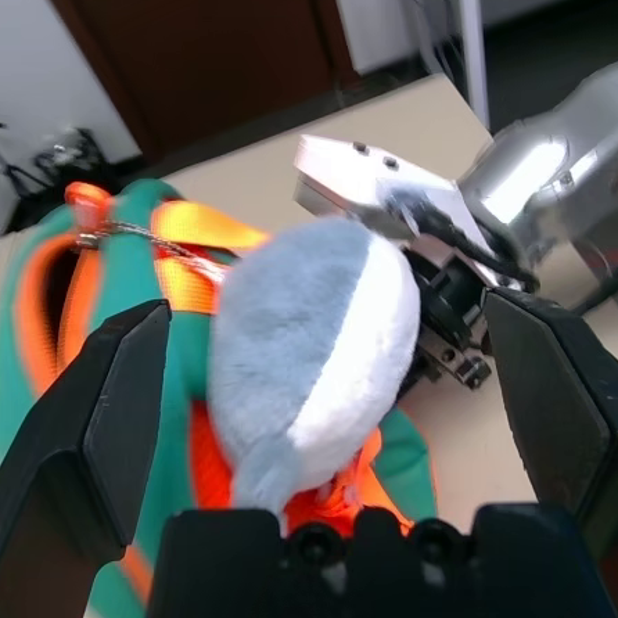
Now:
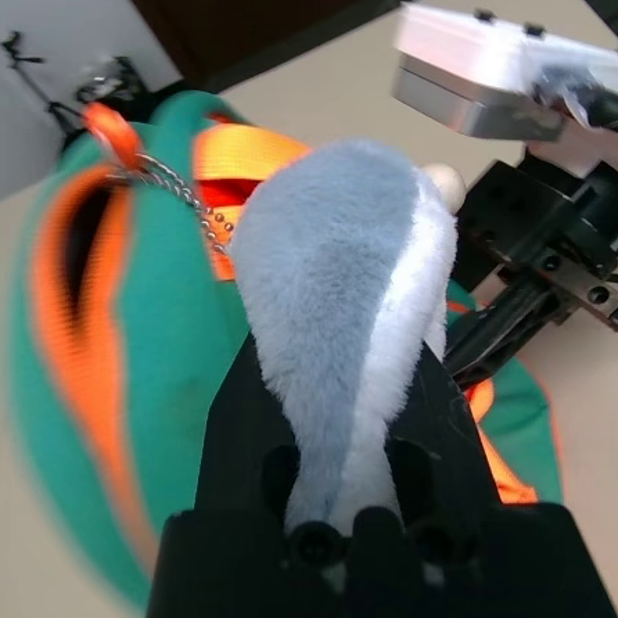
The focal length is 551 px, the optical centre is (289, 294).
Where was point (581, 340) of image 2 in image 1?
[458, 397]
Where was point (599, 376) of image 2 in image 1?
[470, 427]
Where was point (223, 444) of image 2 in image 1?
on the gripper
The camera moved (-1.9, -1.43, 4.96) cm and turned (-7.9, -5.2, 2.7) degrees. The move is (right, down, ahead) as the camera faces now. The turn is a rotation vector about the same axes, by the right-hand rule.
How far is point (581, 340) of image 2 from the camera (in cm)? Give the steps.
Same point in image 1: (458, 397)
Lens distortion: small
With the camera's turn undone = (458, 397) rotated by (7.9, 5.2, -2.7) degrees = (514, 313)
Shift in x = 514 − 581 = -67 px
Pixels from centre = 514 − 289 = 225 px
Depth = (focal length × move right − pixels from centre × move ahead) / shift = (551 × (-1.9) − 225 × 4.96) / (-67) = (-1046.9 − 1116) / (-67) = -2162.9 / (-67) = 32.3 cm
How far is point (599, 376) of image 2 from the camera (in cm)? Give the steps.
Same point in image 1: (470, 427)
Lens distortion: small
With the camera's turn undone = (470, 427) rotated by (7.9, 5.2, -2.7) degrees = (527, 342)
Shift in x = 527 − 599 = -72 px
Pixels from centre = 527 − 289 = 238 px
Depth = (focal length × move right − pixels from centre × move ahead) / shift = (551 × (-1.9) − 238 × 4.96) / (-72) = (-1046.9 − 1180.48) / (-72) = -2227.38 / (-72) = 30.9 cm
